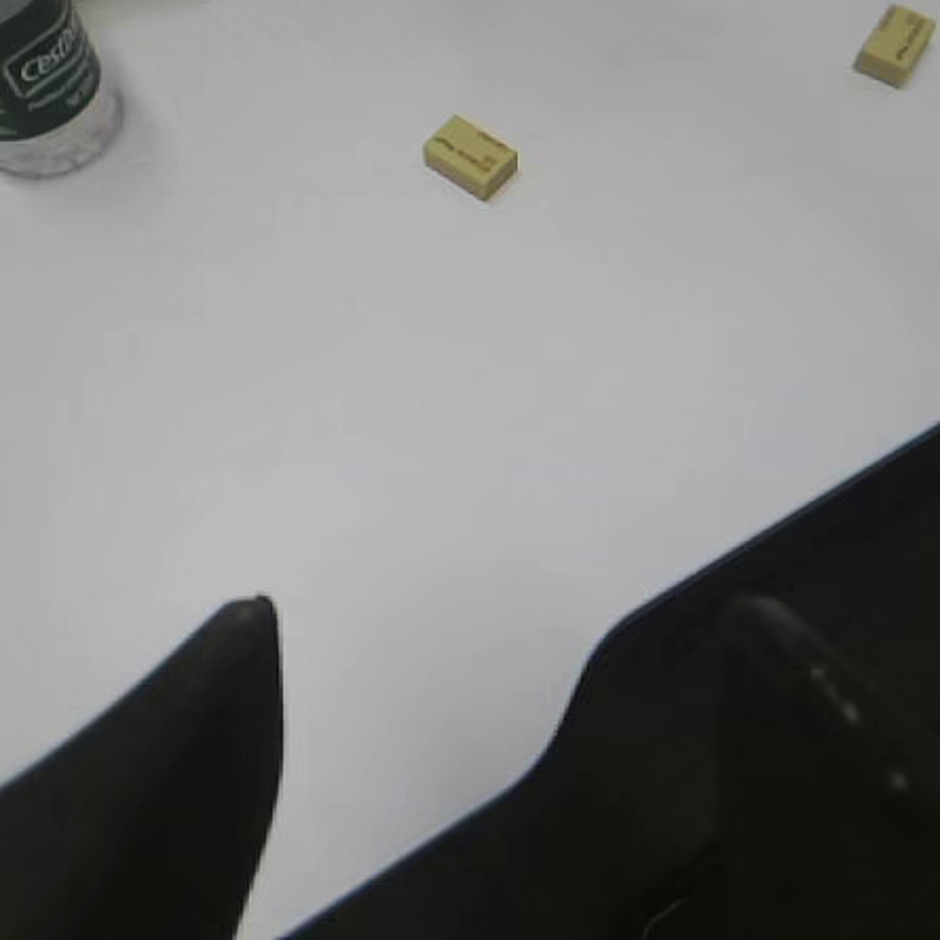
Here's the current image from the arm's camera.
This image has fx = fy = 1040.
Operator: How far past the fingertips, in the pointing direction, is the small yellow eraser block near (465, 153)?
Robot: about 30.9 centimeters
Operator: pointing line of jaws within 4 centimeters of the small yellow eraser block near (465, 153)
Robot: yep
